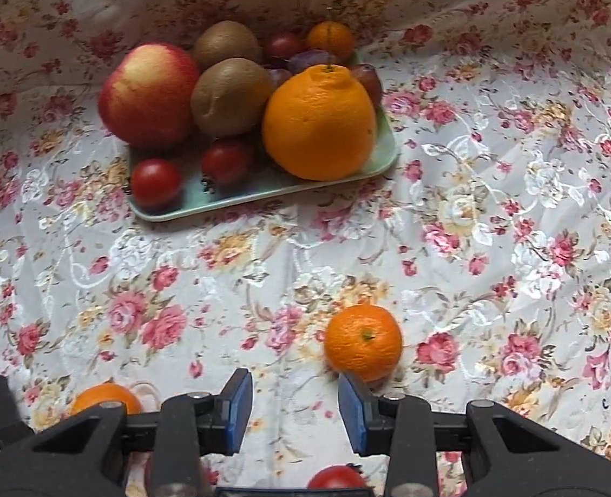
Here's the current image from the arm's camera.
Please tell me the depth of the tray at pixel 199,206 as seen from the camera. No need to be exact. about 24 cm
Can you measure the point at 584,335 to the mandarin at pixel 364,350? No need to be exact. about 15 cm
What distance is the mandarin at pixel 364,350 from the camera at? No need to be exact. about 18 cm
